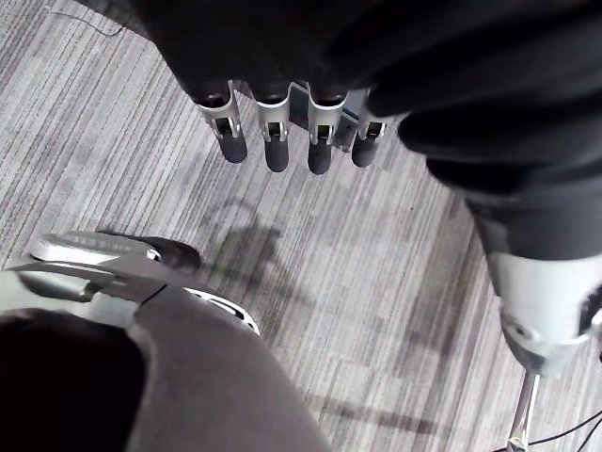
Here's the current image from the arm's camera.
i need the depth for the surface at [294, 436]
(A) 7 centimetres
(B) 10 centimetres
B

The surface at [145, 334] — depth?
(A) 7 centimetres
(B) 12 centimetres
(C) 4 centimetres
(D) 2 centimetres
B

What's the depth to the surface at [487, 333]?
(A) 77 centimetres
(B) 50 centimetres
A

Say which is more distant from the camera: the surface at [117, 201] or the surface at [327, 304].
(A) the surface at [117, 201]
(B) the surface at [327, 304]
B

The surface at [294, 436] from the surface at [487, 333], distance?
(A) 41 centimetres
(B) 84 centimetres
B

